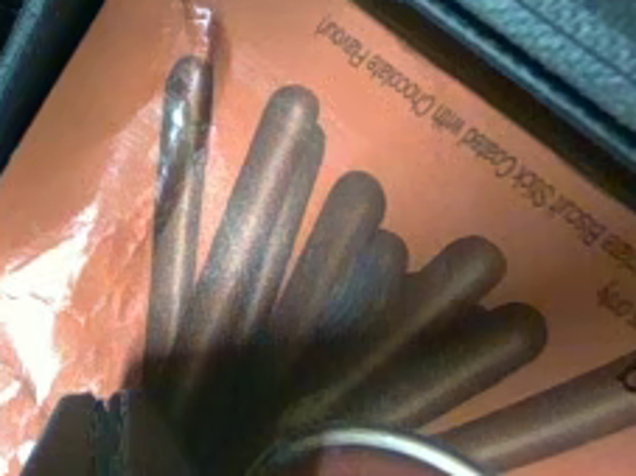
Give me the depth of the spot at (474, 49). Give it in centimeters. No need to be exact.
7 cm
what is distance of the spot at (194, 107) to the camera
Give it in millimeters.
86 mm
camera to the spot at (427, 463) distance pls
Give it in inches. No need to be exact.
3 in
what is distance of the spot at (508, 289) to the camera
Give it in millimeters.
83 mm
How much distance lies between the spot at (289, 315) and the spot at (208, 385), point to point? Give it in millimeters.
11 mm
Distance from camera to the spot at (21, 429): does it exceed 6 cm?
Yes
